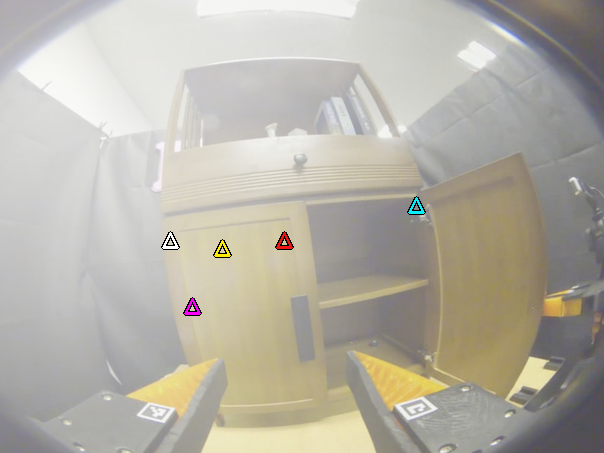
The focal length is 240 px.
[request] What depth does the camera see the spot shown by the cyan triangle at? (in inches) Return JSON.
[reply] {"result_in": 13.2}
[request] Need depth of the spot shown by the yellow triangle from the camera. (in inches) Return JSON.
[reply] {"result_in": 10.7}
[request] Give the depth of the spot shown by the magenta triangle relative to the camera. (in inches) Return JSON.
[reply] {"result_in": 9.9}
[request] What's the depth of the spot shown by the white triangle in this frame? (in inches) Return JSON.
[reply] {"result_in": 10.3}
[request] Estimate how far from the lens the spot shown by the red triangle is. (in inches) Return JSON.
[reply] {"result_in": 11.1}
